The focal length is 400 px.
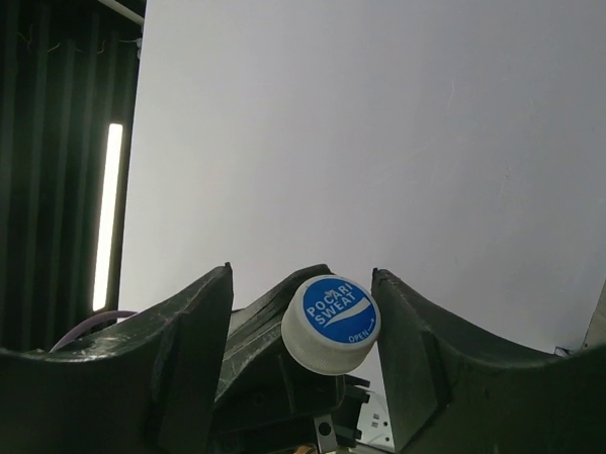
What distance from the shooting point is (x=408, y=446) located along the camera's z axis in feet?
0.302

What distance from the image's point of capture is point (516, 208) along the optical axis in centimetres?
69.8

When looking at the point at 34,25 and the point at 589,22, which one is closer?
the point at 589,22

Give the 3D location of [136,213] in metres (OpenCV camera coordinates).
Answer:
(-0.368, -0.029, 0.873)

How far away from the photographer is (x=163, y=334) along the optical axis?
0.270 ft

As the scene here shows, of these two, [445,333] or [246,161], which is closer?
[445,333]

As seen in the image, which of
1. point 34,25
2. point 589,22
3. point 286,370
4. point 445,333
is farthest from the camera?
point 34,25

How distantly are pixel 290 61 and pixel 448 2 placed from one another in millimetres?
293

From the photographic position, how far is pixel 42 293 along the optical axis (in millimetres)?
2100

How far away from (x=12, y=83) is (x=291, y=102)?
1.671m

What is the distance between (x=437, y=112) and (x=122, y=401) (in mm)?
737

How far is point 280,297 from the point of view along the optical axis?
14.7cm

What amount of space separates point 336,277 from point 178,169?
765 millimetres

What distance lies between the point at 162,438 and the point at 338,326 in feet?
0.183

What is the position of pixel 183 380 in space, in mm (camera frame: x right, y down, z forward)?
(-28, 36, 92)

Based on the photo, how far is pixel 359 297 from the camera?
0.413ft

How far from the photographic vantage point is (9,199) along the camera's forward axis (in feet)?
6.249

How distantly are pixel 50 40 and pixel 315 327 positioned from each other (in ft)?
7.218

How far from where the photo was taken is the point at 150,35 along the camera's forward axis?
806 mm

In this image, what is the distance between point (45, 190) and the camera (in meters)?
1.986

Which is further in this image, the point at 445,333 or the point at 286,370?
the point at 286,370

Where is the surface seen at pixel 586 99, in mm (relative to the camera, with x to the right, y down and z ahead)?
(472, -212, 648)

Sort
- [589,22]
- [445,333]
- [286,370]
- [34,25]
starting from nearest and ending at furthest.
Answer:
[445,333]
[286,370]
[589,22]
[34,25]
